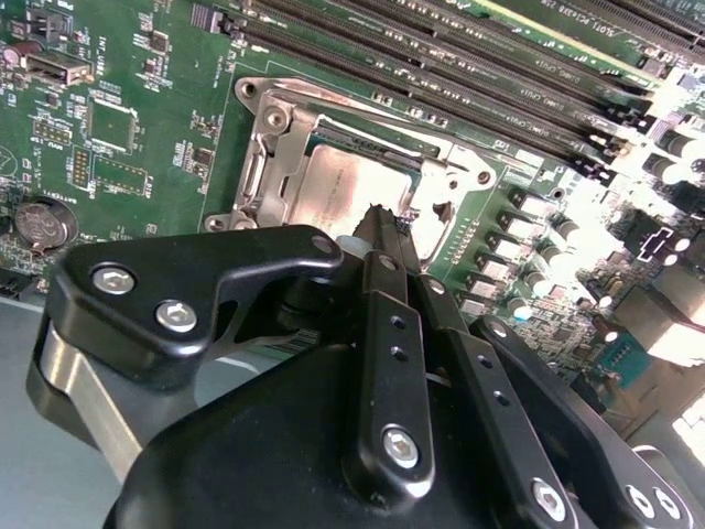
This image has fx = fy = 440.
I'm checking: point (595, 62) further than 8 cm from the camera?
yes
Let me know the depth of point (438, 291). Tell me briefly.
Around 12.3 cm.
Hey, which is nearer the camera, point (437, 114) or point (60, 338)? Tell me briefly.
Closer: point (60, 338)
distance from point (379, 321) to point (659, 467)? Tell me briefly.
About 17.1 cm.
